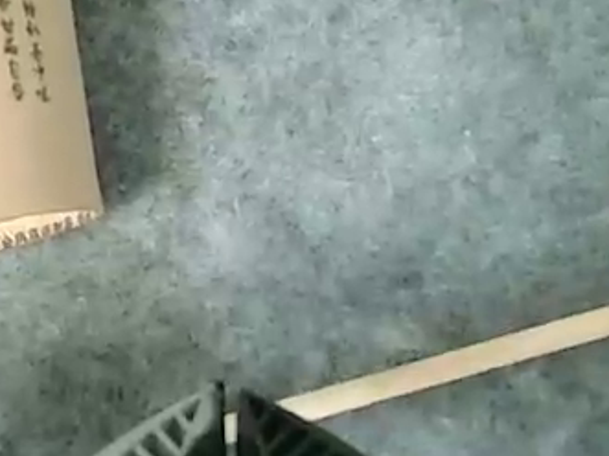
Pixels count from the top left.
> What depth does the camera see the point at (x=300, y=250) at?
15.4cm
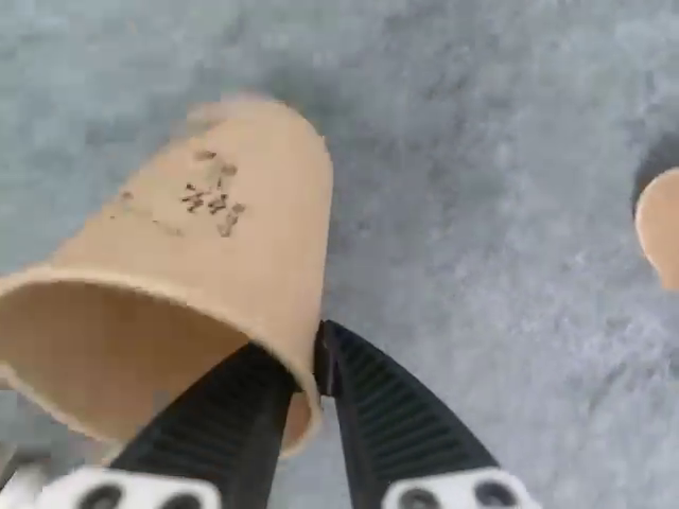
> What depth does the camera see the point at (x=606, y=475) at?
25.7cm
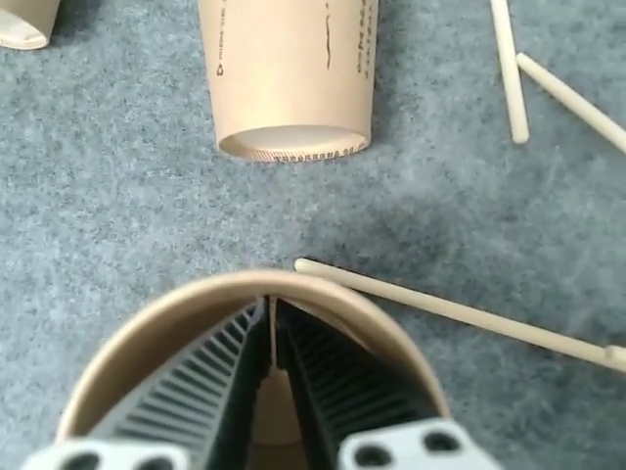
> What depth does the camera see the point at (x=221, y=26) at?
12.3cm
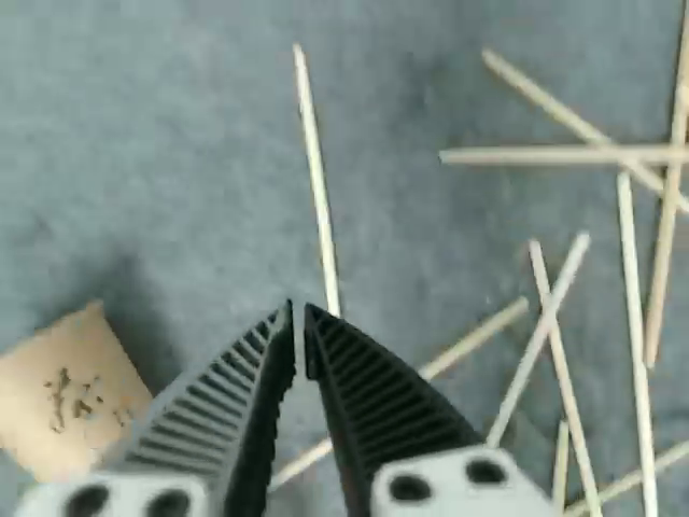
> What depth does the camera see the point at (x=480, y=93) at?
23.8cm
